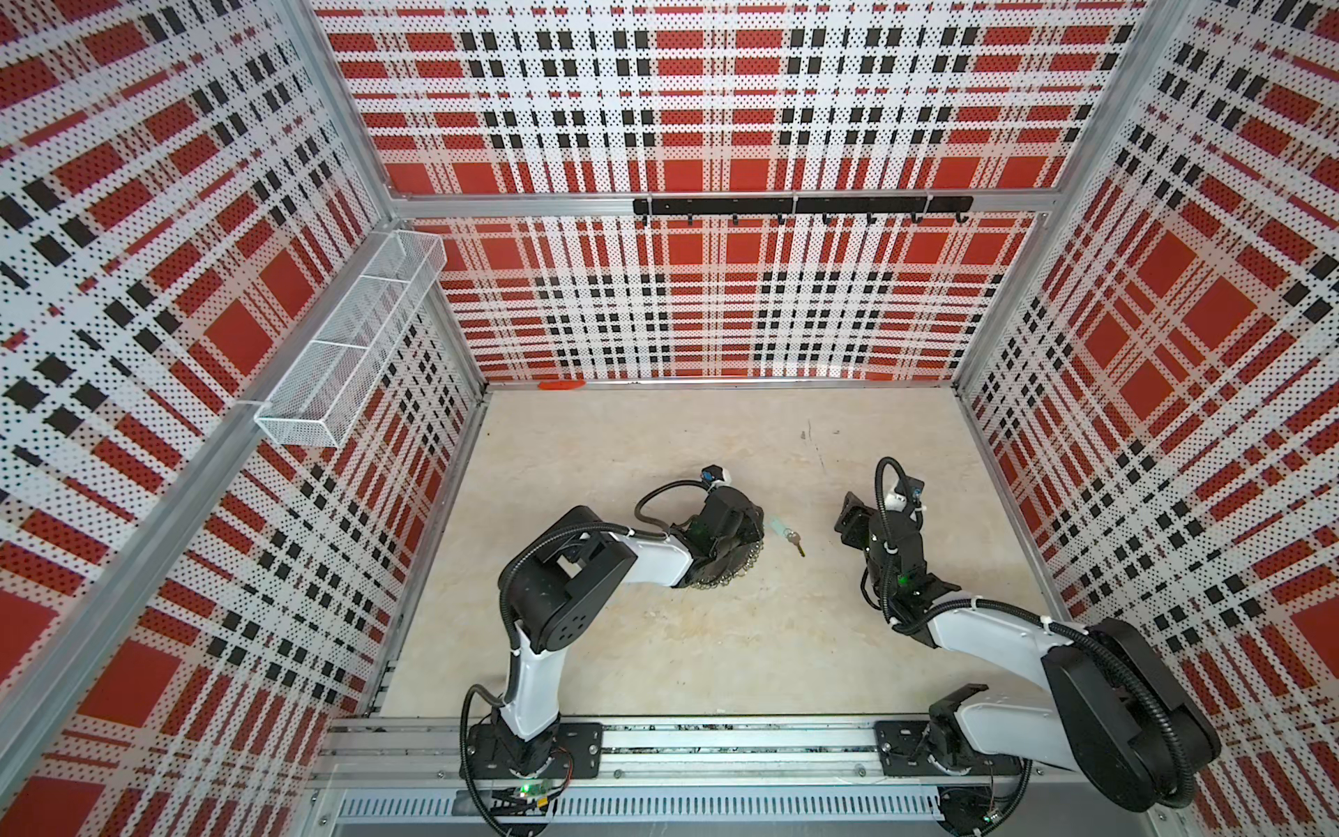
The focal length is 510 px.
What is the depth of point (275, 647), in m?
0.681
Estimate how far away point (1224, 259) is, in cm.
65.2
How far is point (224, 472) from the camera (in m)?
0.581
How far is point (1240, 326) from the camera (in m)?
0.631
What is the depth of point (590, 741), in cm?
75.0
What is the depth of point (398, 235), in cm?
91.0
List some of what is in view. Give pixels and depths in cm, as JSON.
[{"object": "key with green cover", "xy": [791, 536], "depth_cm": 97.9}, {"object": "aluminium base rail", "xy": [662, 776], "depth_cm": 73.3}, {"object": "white wire mesh basket", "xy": [310, 402], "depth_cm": 70.0}, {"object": "black hook rail", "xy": [915, 206], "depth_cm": 89.8}]
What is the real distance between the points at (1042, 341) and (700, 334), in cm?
70.1
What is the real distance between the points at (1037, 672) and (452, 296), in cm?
116.7
